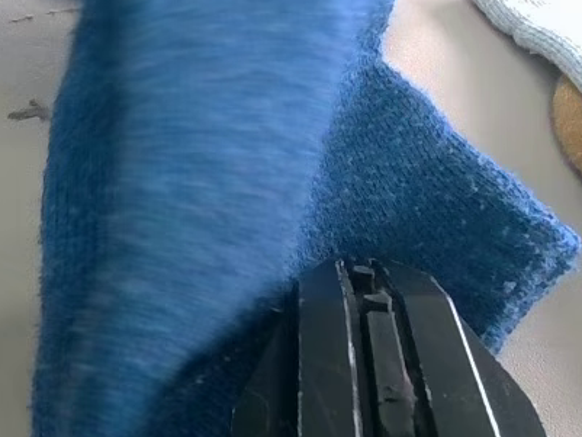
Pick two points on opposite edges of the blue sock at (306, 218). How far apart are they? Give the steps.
Actual size ≈ 7.9 cm
Edges: (42, 223), (550, 215)
Size in the image = √((550 - 42)² + (223 - 215)²) = 508 px
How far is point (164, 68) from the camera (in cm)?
7.5
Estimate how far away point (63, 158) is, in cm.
8.0
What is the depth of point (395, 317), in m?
0.075
